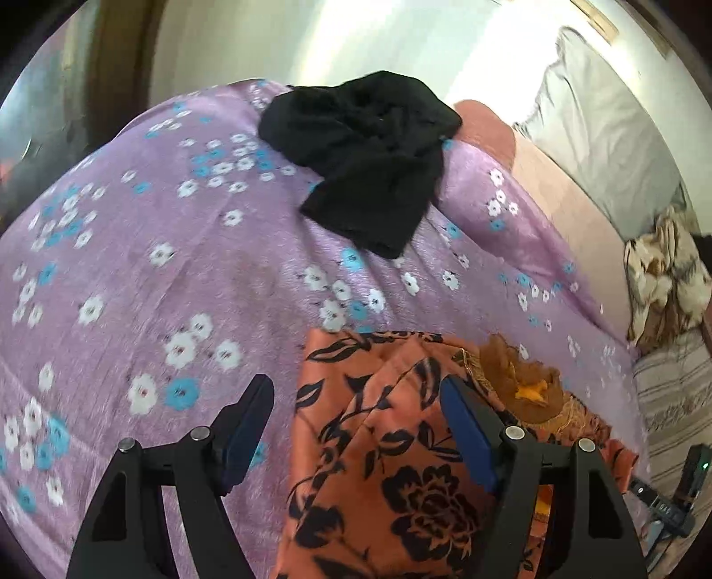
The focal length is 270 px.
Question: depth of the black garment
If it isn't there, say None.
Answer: 10.5 inches

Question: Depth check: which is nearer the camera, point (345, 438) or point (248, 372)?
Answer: Point (345, 438)

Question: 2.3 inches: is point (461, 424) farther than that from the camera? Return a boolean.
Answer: True

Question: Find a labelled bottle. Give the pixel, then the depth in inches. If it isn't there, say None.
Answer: None

